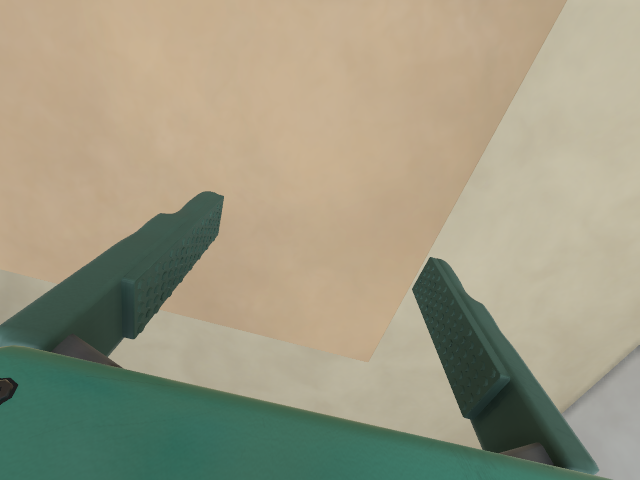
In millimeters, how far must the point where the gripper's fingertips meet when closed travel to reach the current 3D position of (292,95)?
249

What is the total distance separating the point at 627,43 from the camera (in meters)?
0.922

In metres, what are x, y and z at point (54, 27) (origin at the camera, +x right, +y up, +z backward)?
(-0.283, 0.226, -0.308)

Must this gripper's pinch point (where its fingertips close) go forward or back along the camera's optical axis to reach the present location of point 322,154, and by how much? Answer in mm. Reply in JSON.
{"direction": "forward", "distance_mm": 210}

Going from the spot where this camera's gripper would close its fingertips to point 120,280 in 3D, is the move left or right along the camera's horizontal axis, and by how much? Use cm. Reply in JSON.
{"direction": "left", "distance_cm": 5.3}

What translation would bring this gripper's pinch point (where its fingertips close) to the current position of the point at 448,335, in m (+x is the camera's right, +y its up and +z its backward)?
(0.048, -0.035, 0.032)

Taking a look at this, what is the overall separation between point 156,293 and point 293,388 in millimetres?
1871

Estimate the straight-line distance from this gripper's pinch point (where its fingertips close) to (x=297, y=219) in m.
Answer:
0.254

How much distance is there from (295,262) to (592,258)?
1.489m

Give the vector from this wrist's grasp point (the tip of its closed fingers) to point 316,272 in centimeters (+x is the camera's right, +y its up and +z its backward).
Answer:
(-0.7, -4.6, -28.7)

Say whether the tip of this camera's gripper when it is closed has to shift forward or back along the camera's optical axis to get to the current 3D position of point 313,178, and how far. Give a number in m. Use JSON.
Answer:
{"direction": "forward", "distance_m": 0.223}

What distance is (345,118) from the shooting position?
33.6cm

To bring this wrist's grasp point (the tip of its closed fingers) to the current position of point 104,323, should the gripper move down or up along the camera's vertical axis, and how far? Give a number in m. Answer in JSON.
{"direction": "down", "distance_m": 0.018}

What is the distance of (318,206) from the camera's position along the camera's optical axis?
0.386 metres

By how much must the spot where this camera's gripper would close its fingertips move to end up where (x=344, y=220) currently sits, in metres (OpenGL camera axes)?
(0.031, 0.030, -0.248)

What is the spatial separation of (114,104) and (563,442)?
454mm

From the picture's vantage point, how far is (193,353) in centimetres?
164.0

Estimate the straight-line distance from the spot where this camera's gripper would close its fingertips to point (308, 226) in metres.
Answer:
0.256

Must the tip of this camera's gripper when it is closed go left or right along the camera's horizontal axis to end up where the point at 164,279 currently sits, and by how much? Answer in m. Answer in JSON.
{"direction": "left", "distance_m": 0.051}

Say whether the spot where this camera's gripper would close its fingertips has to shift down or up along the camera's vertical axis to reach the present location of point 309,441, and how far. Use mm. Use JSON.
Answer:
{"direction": "down", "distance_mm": 26}
